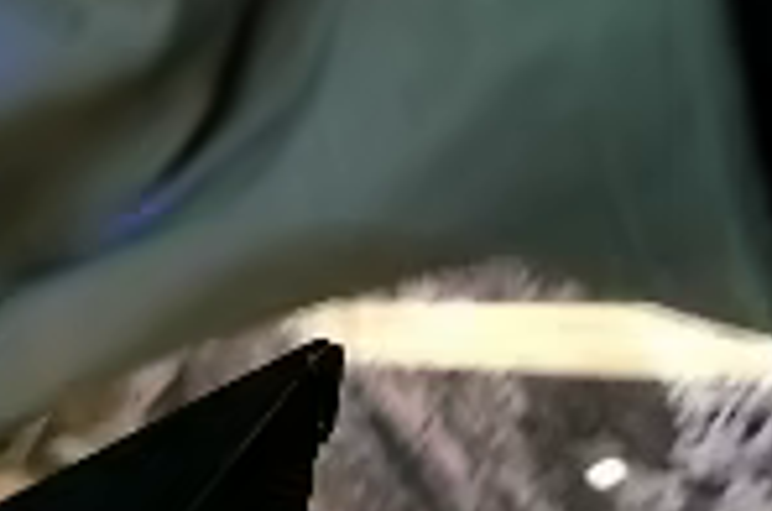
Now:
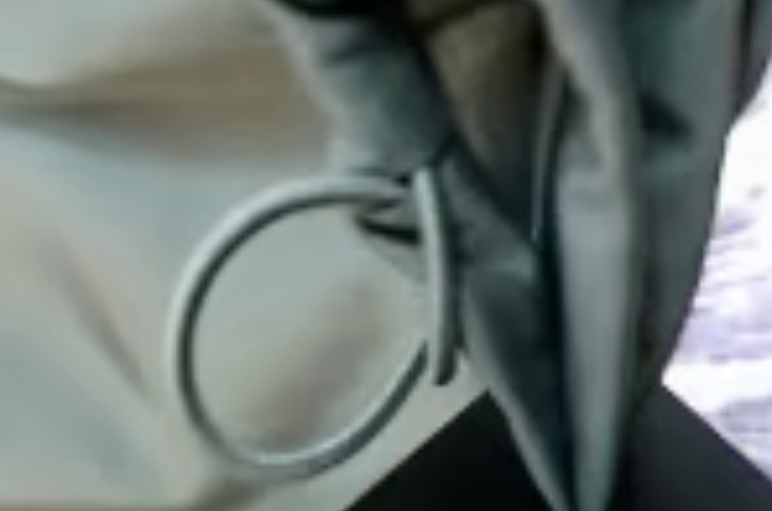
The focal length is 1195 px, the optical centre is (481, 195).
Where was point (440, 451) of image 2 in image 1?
on the gripper
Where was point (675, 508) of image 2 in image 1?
on the gripper
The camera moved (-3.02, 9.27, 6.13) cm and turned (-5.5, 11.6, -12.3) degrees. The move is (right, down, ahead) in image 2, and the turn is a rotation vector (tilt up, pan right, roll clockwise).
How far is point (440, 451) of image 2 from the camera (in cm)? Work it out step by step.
In image 1: it moves with the camera, so can't triangulate
Depth by eye: about 12.6 cm
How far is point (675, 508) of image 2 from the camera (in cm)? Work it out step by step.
In image 1: it moves with the camera, so can't triangulate
Depth by eye: about 11.4 cm
